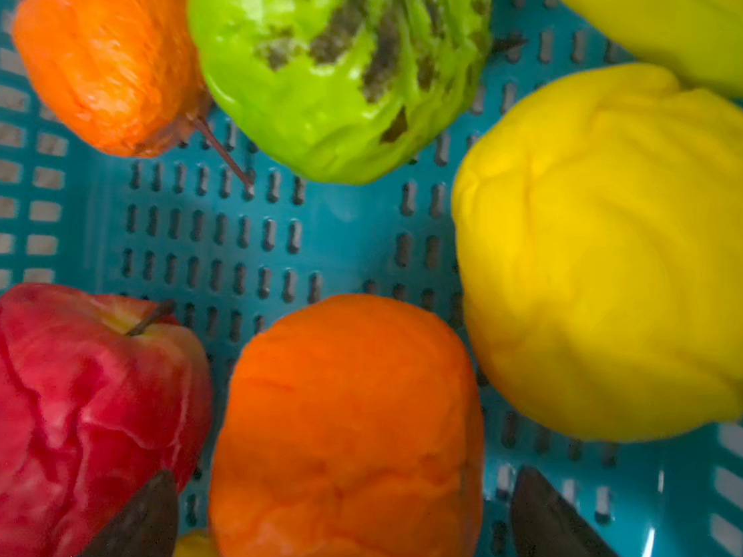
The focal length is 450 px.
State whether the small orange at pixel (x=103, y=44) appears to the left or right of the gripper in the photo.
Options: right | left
left
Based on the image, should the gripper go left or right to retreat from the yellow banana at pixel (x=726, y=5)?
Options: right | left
left
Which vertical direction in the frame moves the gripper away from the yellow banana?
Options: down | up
down
